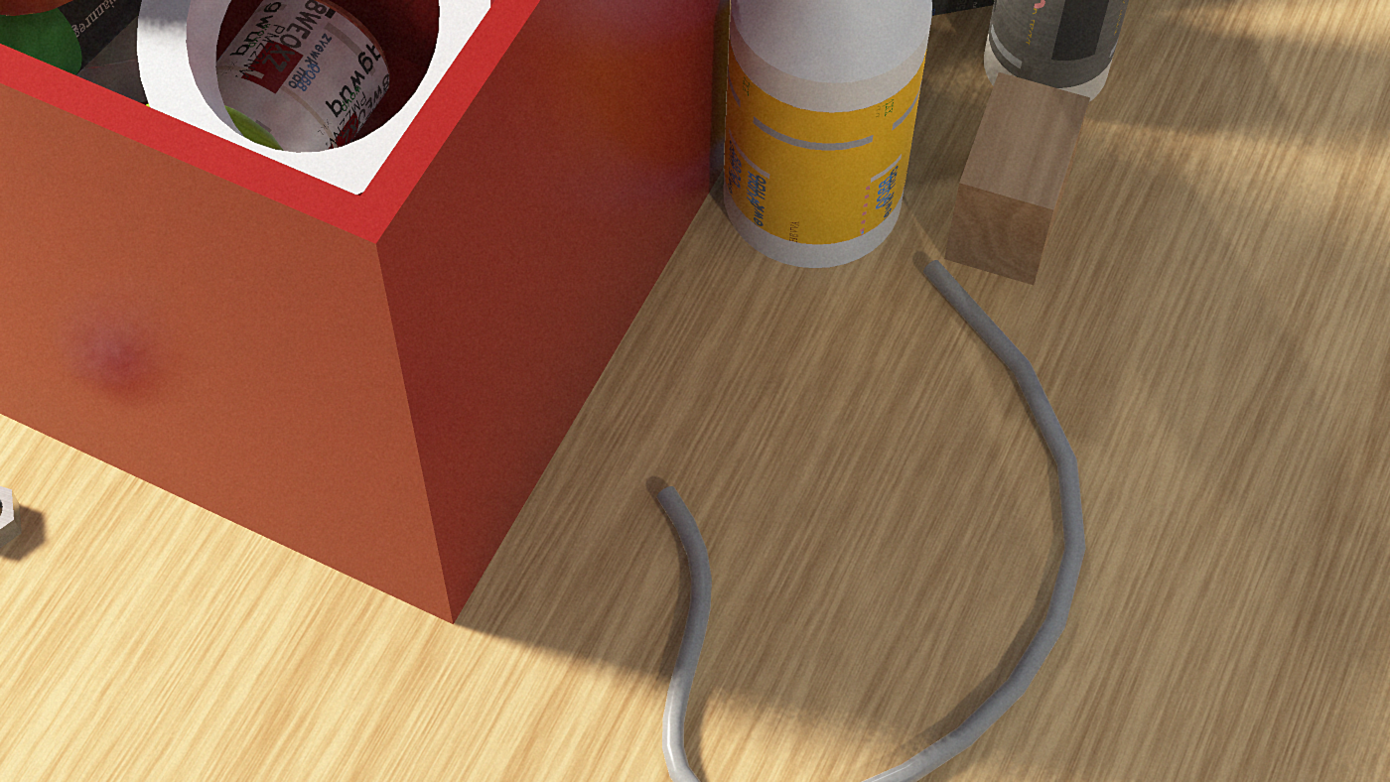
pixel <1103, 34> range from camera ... 0.78 meters
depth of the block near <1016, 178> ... 0.75 meters
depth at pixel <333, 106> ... 0.76 meters
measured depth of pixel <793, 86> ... 0.70 meters
